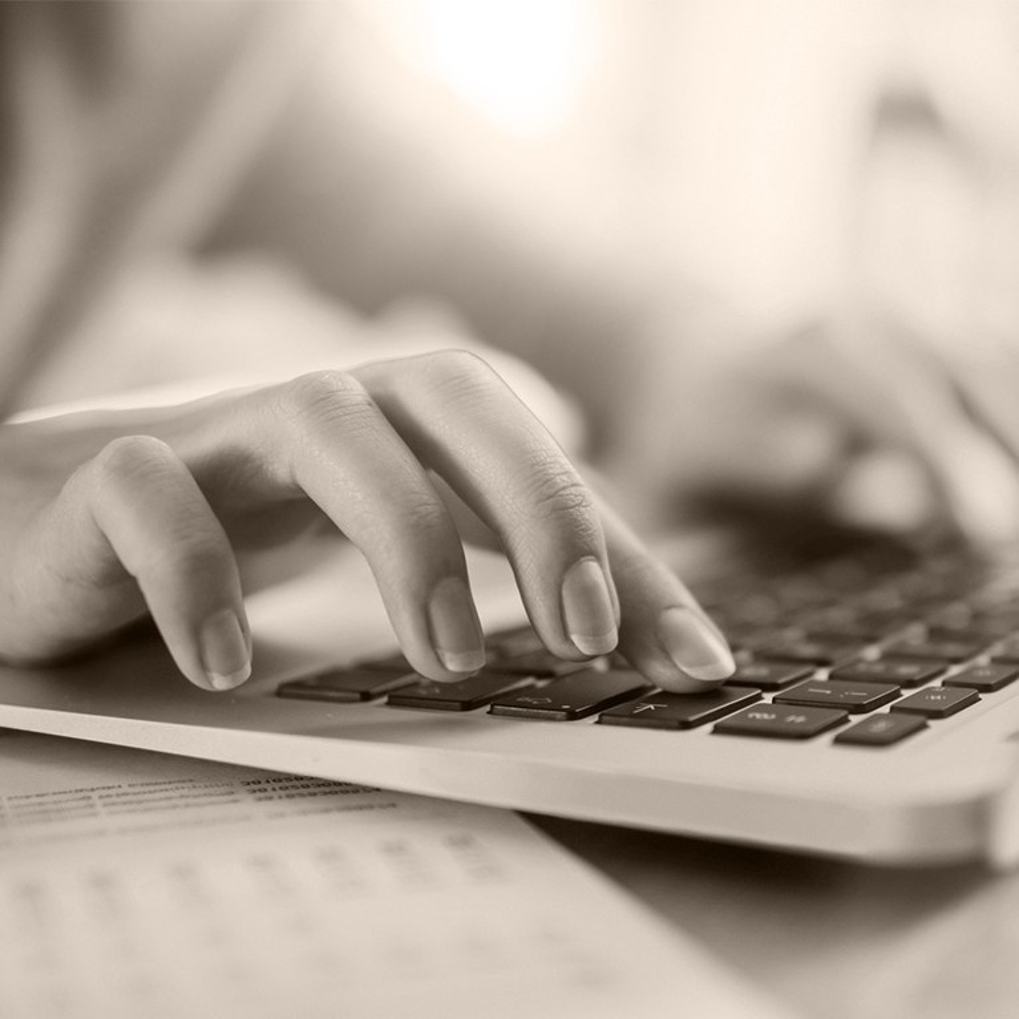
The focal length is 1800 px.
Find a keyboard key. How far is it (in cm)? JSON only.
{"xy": [679, 708], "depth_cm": 27.4}
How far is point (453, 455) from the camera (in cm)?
30.7
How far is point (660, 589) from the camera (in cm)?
30.1
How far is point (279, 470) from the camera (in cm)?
30.7
